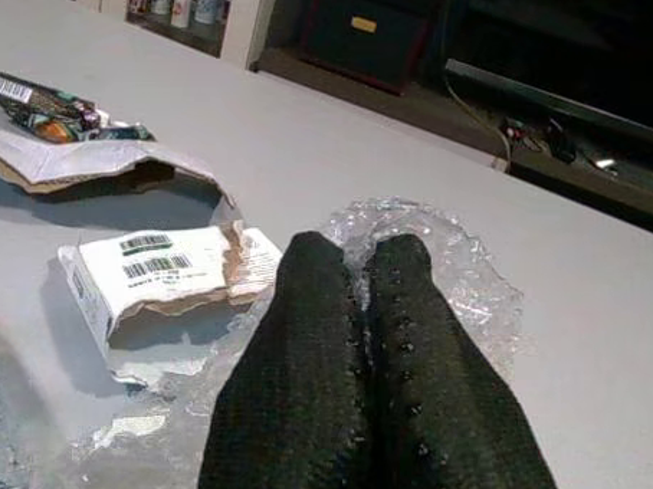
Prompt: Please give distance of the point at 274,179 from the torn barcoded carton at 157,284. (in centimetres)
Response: 21.6 centimetres.

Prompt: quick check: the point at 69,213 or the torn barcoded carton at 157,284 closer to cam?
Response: The torn barcoded carton at 157,284.

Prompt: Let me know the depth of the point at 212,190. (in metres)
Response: 0.417 metres.

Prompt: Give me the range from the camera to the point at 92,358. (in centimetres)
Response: 25.4 centimetres.

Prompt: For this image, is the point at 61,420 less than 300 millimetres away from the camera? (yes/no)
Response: Yes.

